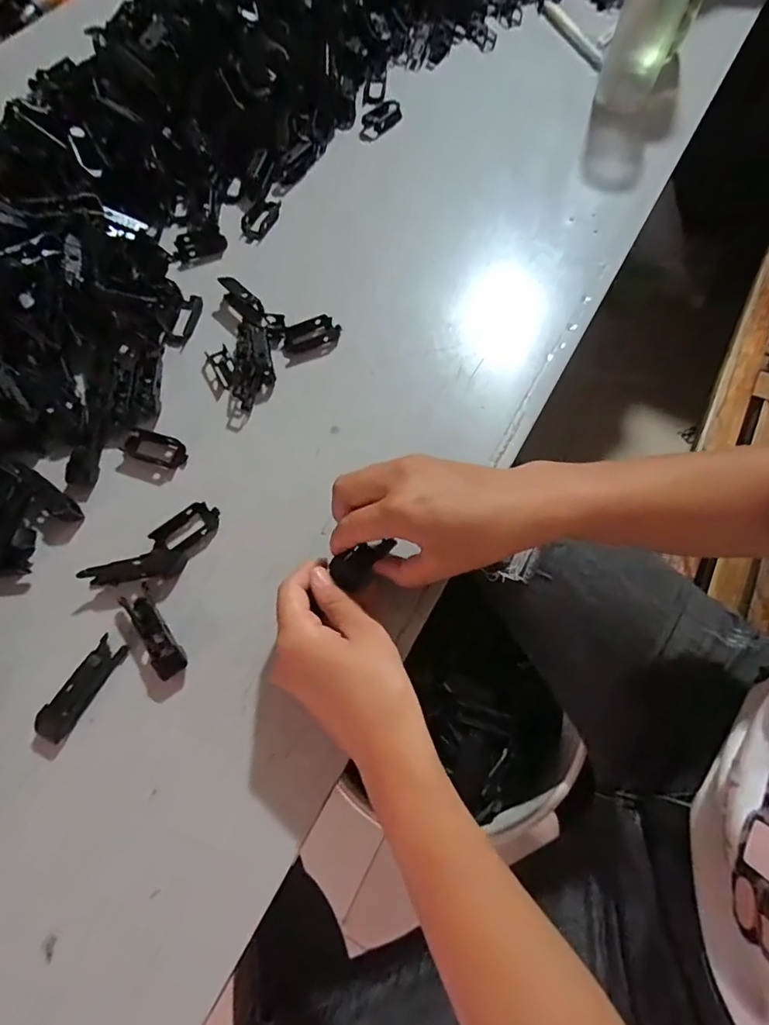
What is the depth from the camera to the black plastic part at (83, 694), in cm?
32.7
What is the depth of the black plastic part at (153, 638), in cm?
34.1
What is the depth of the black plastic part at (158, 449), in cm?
39.4
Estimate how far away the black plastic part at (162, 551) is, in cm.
36.1
